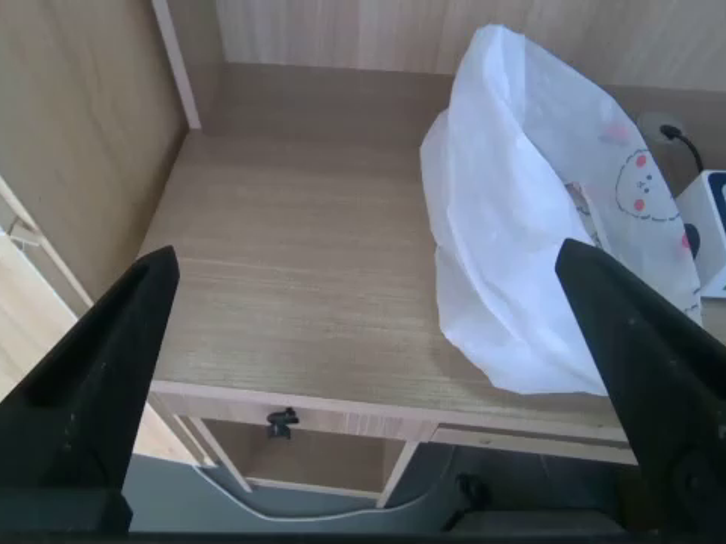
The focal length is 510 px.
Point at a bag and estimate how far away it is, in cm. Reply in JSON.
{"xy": [542, 176], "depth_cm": 36.2}
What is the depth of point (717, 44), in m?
0.56
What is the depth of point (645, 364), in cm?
9.5
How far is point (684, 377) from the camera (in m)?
0.09
